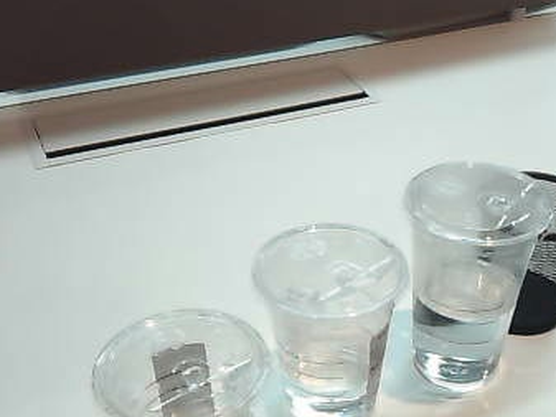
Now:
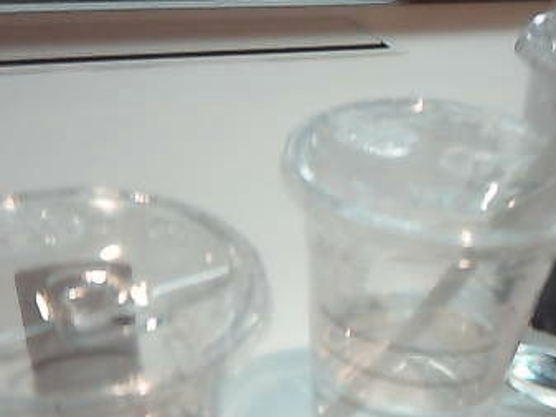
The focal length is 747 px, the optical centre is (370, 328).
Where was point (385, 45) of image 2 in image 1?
[365, 94]
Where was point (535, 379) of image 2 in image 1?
[437, 376]
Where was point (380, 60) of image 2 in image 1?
[360, 110]
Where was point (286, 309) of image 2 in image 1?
hidden
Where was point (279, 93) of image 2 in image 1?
[284, 154]
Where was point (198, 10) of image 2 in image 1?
[220, 74]
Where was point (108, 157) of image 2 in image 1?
[170, 227]
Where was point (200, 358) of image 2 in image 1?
[241, 398]
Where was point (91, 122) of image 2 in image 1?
[155, 198]
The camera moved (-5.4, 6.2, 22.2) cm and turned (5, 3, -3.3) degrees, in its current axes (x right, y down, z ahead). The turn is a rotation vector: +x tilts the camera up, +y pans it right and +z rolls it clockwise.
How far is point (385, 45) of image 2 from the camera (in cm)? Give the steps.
In image 1: (365, 94)
Lens distortion: small
With the camera's turn undone = (365, 94) rotated by (-5, -3, 3.3) degrees = (338, 163)
Shift in y = 163 - 45 = 118 px
Pixels from centre = 163 - 328 = -165 px
Depth = (focal length * move down - pixels from centre * move ahead) / shift = (747 * 6.2 - (-165) * 22.2) / 118 = (4631.4 - (-3663)) / 118 = 8294.4 / 118 = 70.3 cm
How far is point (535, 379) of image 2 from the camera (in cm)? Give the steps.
In image 1: (437, 376)
Lens distortion: small
With the camera's turn undone = (437, 376) rotated by (-5, -3, 3.3) degrees = (393, 444)
Shift in x = 393 - 535 = -142 px
Pixels from centre = 393 - 370 = 23 px
Depth = (focal length * move right - pixels from centre * move ahead) / shift = (747 * (-5.4) - 23 * 22.2) / (-142) = (-4033.8 - 510.6) / (-142) = -4544.4 / (-142) = 32.0 cm
